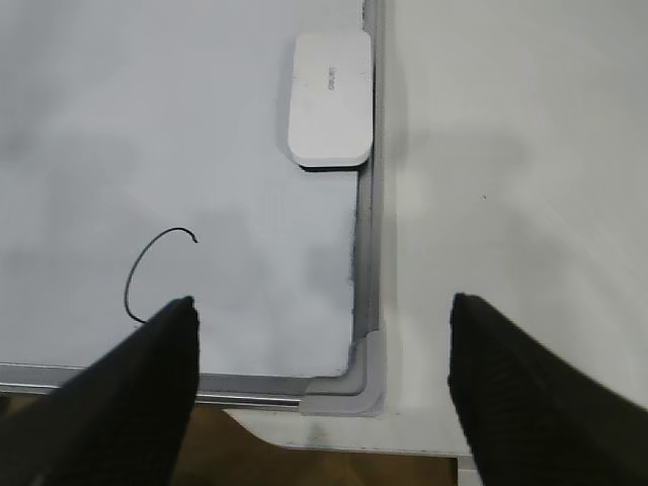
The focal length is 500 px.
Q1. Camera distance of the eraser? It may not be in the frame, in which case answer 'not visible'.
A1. About 36.0 centimeters.

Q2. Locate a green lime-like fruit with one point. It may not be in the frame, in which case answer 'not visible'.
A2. not visible

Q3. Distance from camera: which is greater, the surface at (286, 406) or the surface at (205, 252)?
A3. The surface at (205, 252).

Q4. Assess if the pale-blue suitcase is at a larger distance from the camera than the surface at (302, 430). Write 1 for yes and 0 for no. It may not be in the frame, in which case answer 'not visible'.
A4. not visible

